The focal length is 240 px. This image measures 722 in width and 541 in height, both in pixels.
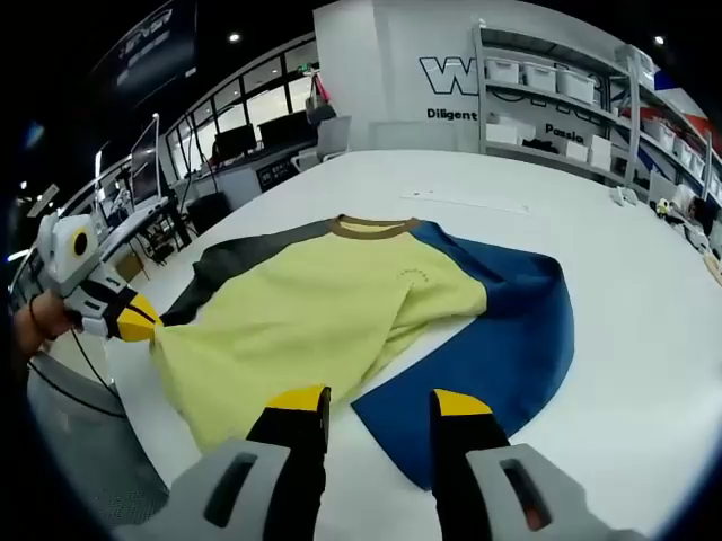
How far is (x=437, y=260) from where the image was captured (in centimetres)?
27.2

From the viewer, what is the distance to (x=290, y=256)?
0.32 metres

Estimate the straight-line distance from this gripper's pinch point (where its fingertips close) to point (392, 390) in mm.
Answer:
44

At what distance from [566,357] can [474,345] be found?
0.280 feet

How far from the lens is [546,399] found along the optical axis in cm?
12.6

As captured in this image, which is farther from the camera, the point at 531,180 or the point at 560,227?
the point at 531,180

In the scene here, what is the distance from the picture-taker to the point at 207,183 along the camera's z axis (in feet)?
6.39

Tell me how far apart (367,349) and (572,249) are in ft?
1.11

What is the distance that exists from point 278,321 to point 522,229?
1.221 feet

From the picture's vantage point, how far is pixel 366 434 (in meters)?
0.14

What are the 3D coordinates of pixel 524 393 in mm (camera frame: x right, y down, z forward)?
(113, 85, 138)

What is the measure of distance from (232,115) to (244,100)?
39.4 centimetres

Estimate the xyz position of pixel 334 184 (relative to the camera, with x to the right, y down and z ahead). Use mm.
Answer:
(-104, -258, 589)

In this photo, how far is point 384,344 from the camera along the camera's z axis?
0.636ft

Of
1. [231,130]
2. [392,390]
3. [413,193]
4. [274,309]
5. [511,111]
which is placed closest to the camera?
[392,390]

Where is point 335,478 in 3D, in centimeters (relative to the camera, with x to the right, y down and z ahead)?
(-2.5, 12.8, 11.4)

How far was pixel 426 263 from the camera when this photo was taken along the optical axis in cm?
27.3

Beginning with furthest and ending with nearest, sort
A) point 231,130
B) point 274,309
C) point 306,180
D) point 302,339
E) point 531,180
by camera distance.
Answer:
point 231,130 > point 306,180 > point 531,180 > point 274,309 > point 302,339

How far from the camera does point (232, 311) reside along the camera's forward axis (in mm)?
243

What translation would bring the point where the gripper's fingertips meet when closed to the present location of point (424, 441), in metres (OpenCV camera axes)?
(0.022, 0.050, 0.001)

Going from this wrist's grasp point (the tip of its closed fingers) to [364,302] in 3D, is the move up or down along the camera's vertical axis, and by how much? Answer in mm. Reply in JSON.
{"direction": "up", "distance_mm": 34}

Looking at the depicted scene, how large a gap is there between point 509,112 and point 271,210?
248.1cm

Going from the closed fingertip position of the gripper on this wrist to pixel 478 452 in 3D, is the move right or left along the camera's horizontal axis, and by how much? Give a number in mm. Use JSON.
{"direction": "right", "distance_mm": 22}

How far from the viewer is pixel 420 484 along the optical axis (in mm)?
105

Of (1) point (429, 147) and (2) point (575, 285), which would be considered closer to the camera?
(2) point (575, 285)

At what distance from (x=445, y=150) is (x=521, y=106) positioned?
1708 mm
